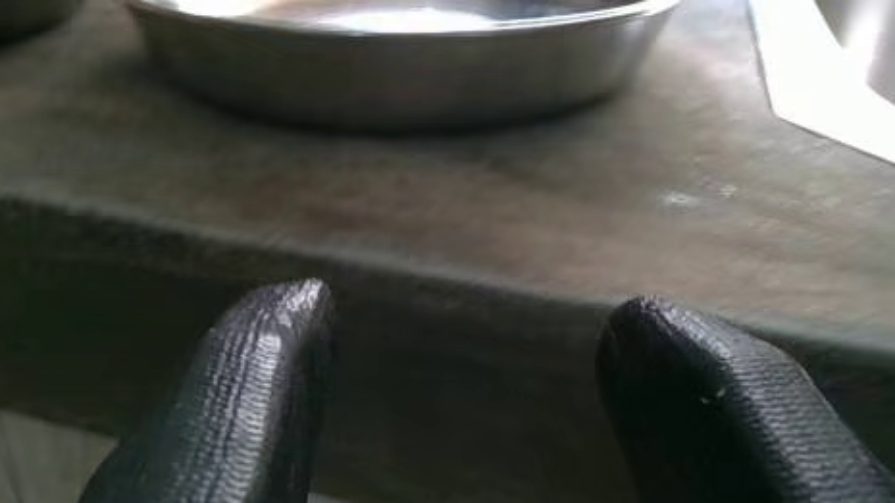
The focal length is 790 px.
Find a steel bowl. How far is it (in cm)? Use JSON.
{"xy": [314, 45], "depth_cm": 18.1}
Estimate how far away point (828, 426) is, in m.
0.07
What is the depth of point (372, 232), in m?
0.17
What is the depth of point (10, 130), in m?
0.21
